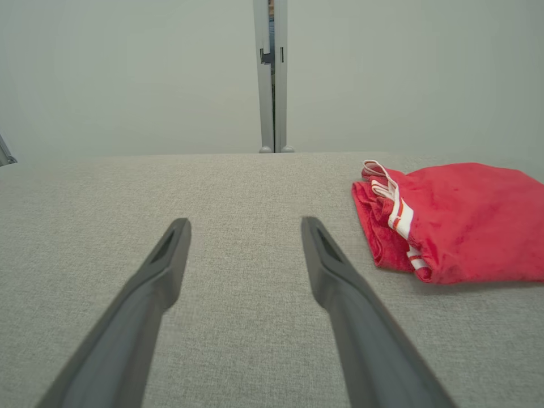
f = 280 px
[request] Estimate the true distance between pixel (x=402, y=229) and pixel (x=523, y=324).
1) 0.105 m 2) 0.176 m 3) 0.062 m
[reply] 1
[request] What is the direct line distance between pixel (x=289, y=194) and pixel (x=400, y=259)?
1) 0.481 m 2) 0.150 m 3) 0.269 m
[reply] 2
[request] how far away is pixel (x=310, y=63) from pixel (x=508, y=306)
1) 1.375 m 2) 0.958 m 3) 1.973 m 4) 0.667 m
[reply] 4
